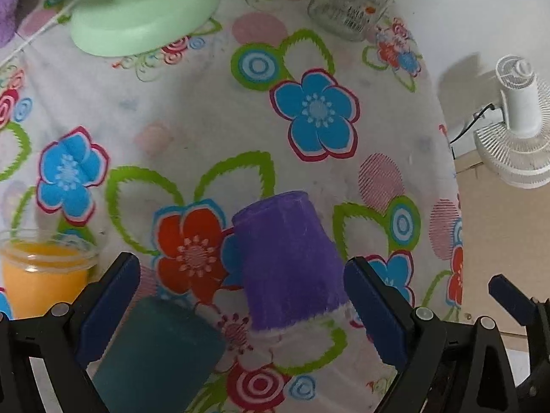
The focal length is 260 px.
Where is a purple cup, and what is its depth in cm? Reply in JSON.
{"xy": [291, 260], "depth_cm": 13.3}
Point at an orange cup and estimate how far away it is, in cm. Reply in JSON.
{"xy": [40, 274], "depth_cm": 11.0}
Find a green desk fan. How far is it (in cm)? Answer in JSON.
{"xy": [136, 4], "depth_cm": 20.5}
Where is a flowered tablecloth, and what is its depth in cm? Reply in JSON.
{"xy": [195, 106], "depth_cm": 20.9}
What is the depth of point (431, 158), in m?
0.224
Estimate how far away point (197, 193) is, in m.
0.194
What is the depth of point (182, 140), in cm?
20.2
